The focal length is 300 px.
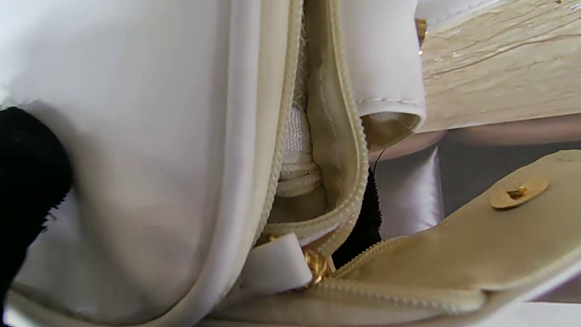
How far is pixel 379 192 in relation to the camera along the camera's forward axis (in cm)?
43.2

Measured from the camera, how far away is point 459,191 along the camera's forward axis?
39.0 centimetres

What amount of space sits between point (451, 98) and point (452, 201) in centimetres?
15.6

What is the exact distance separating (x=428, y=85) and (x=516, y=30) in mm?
86

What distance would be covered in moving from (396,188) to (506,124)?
0.163 m

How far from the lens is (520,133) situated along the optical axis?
0.381 m

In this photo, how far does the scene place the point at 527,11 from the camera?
164mm

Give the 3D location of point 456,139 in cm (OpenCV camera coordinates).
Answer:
(23.0, -3.3, 41.3)

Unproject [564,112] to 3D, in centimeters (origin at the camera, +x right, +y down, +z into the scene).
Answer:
(32.9, -6.1, 35.4)

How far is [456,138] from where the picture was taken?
0.413 meters

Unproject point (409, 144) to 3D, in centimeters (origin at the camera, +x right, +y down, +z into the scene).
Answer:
(17.5, -2.8, 43.8)

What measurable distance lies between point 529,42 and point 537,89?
0.111 meters

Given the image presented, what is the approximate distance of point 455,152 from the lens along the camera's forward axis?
0.407 m

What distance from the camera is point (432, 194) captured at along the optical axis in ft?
1.321

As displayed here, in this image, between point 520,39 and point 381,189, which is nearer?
point 520,39

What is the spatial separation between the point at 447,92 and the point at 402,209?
0.603ft

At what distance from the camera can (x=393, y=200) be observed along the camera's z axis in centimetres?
42.1

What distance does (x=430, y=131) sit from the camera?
42.5 centimetres

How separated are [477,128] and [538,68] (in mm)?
178

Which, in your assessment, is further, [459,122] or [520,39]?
[459,122]
